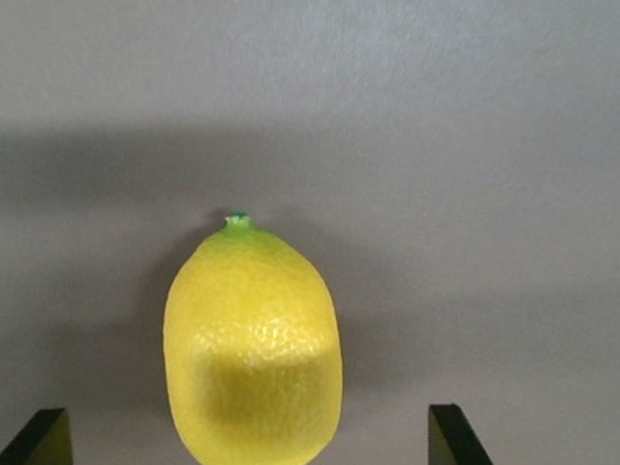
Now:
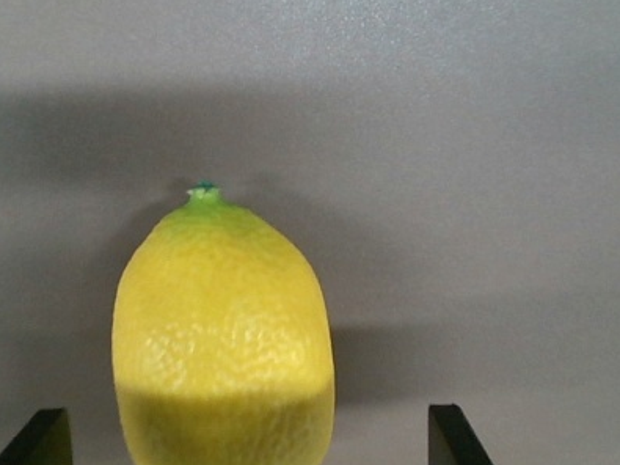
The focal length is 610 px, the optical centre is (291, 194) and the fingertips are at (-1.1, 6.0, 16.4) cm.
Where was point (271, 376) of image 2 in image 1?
[293, 364]
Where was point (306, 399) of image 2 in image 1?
[321, 383]
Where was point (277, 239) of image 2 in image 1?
[297, 257]
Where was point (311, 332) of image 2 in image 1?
[324, 330]
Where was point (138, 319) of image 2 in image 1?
[189, 318]
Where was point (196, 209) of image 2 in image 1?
[233, 233]
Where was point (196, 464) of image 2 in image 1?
[233, 433]
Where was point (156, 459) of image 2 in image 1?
[199, 429]
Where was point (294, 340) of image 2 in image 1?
[311, 336]
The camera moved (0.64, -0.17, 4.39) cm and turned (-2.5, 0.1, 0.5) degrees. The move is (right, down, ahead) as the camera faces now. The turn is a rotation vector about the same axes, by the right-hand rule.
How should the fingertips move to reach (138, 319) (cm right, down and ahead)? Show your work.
In image 1: (189, 318)
Lens distortion: small
Corrected for the turn = (189, 318) rotated by (2.5, -0.1, -0.5) degrees = (190, 291)
Parallax in x = 190 - 138 = 52 px
Pixels from centre = 190 - 291 = -101 px
Depth = (focal length · move right - pixels from centre · move ahead) / parallax = (610 · 0.64 - (-101) · 4.39) / 52 = (390.4 - (-443.39)) / 52 = 833.79 / 52 = 16.0 cm
Right of the camera = (x - centre x) · depth / focal length = (138 - 291) · 16.0 / 610 = -4.0 cm
Down from the camera = (y - centre y) · depth / focal length = (319 - 194) · 16.0 / 610 = 3.3 cm
Offset = (right, down, depth) - fingertips = (-4.0, 3.3, 16.0) - (-1.1, 6.0, 16.4) = (-2.9, -2.7, -0.4) cm
Between the fingers? no
